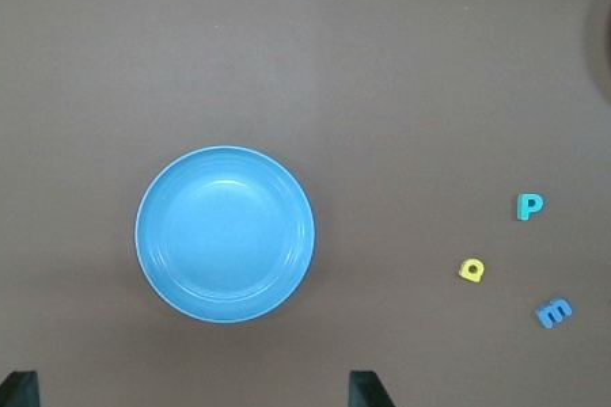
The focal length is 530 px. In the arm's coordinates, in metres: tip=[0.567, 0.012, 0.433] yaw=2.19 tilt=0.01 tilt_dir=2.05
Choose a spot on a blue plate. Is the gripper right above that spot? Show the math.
Blue plate: pixel (226, 224)
Spot straight below the gripper: (216, 204)
Error right in the picture ≈ 0.010 m
Error up in the picture ≈ -0.023 m
Picture right, in the arm's axes = (cos(yaw), sin(yaw)) = (cos(2.19), sin(2.19)) = (-0.580, 0.814)
Picture up, in the arm's axes = (-sin(yaw), cos(yaw)) = (-0.814, -0.580)
Move = error right × picture right + error up × picture up = 0.010 × (-0.580, 0.814) + (-0.023) × (-0.814, -0.580) = (0.013, 0.021) m
New position = tip + move = (0.567, 0.012) + (0.013, 0.021) = (0.580, 0.033) m
Length of the move = √(0.013² + 0.021²) = 0.025 m
Lined up (within 0.02 m)? 0.025 ≥ 0.02, so no
